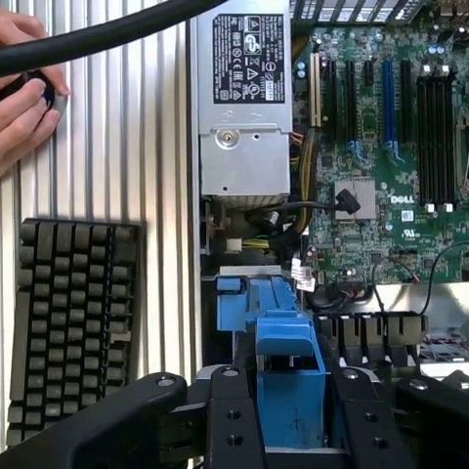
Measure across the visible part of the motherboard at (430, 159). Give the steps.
Actual span ≈ 27.3 cm
Edges: (428, 22), (432, 266)
Span in the image = sqrt((432 - 428)^2 + (266 - 22)^2) = 244 px
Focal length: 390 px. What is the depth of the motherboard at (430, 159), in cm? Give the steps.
Depth = focal length * actual span / span in the image = 390 * 27.3 / 244 = 43.6 cm
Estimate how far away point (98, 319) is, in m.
0.402
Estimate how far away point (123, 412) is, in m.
0.087
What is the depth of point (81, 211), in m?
0.434
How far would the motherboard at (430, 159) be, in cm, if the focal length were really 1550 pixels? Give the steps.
Depth = focal length * actual span / span in the image = 1550 * 27.3 / 244 = 173.4 cm
